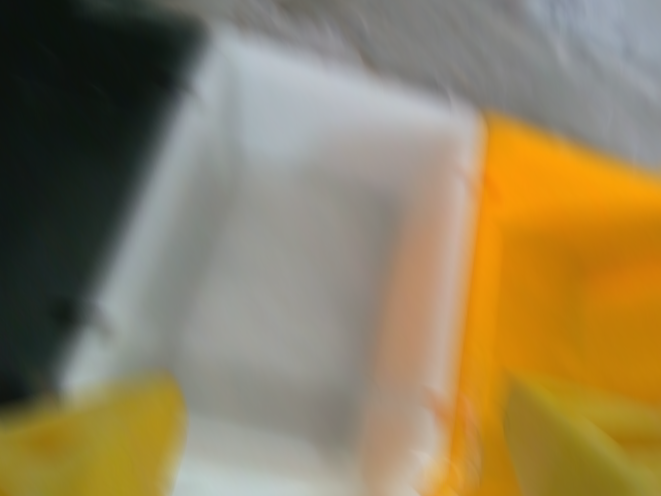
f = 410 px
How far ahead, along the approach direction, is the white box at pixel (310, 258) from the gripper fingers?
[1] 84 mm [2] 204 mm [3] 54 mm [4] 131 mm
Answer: 4
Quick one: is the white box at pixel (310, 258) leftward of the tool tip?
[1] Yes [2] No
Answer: 1
